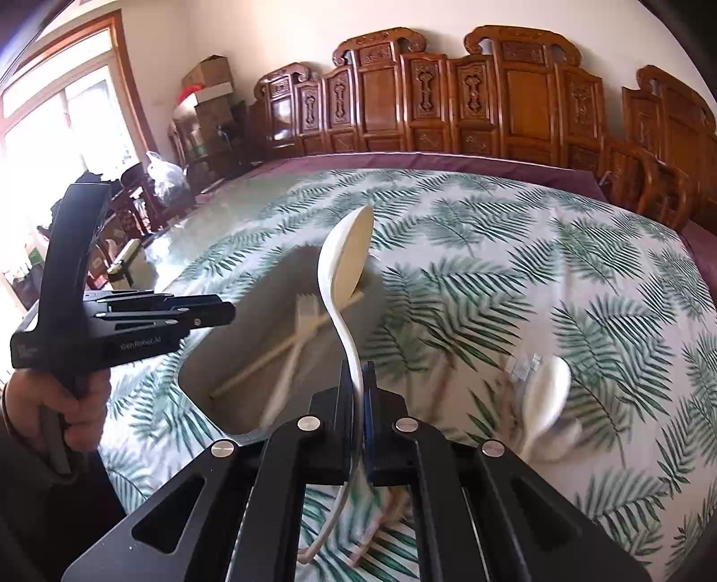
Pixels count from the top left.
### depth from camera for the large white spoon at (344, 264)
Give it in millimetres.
~136 mm

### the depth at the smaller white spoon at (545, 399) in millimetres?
~162 mm

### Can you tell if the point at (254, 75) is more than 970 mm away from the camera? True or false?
True

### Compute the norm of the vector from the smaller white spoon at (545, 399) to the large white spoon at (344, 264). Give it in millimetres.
~175 mm

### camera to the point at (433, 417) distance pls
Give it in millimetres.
~192 mm

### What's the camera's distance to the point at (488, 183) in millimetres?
~470 mm

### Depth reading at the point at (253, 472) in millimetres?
~65 mm

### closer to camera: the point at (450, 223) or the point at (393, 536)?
The point at (393, 536)

